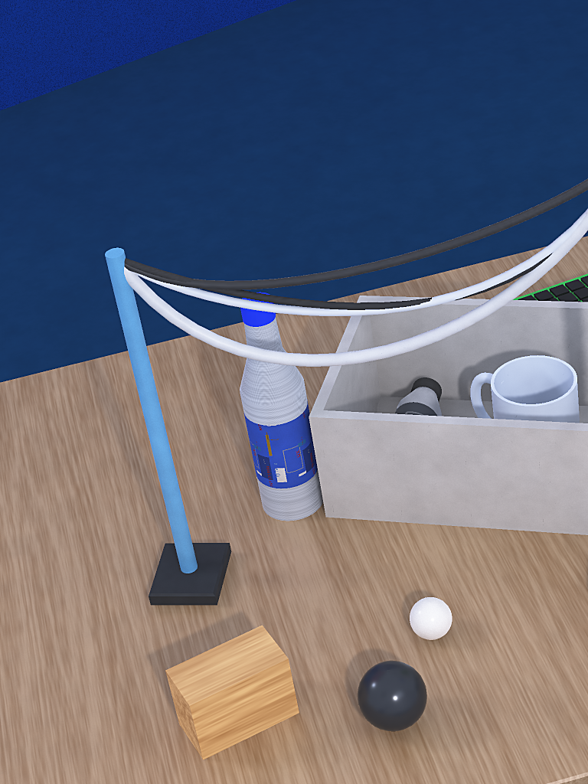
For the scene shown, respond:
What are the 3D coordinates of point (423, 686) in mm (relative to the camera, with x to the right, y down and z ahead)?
(105, 237, 1387)

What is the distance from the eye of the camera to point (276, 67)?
4295 millimetres

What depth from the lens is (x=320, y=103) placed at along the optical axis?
410.0 centimetres

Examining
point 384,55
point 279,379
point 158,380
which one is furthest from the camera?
point 384,55

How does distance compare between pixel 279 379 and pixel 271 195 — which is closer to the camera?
pixel 279 379

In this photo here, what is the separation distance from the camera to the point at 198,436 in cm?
176.8

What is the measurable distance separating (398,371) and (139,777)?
0.534 metres

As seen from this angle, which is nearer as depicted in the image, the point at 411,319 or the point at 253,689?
the point at 253,689

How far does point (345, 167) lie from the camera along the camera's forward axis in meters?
3.829

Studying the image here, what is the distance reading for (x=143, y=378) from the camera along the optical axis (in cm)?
144.7

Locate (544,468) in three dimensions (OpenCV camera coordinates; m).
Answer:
(0.223, 0.068, 1.529)

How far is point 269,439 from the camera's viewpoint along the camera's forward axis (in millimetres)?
1582

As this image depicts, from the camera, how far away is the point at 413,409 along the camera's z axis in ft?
5.486

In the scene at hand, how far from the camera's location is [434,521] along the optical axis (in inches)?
63.07

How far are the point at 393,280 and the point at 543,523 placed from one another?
1887 millimetres

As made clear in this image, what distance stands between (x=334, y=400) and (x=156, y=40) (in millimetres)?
3024

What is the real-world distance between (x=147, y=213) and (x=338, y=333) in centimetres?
196.5

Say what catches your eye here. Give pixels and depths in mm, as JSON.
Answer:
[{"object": "bottle", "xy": [279, 426], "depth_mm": 1572}, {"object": "ball", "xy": [392, 696], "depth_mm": 1369}]
